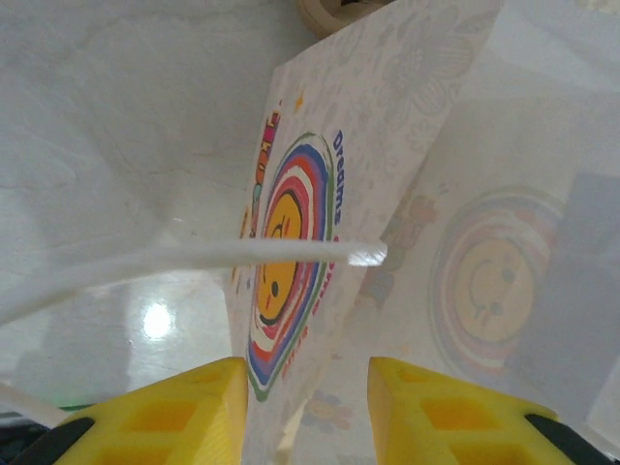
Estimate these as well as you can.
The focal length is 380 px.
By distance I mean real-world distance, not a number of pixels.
the spot at pixel (20, 262) → the spot at pixel (33, 124) length	4.5 inches.
est. distance the spot at pixel (165, 235) to the spot at pixel (62, 291)	4.0 inches.
the spot at pixel (152, 387) camera depth	2.9 inches.
est. distance the spot at pixel (79, 262) to the spot at pixel (147, 72)	6.7 inches.
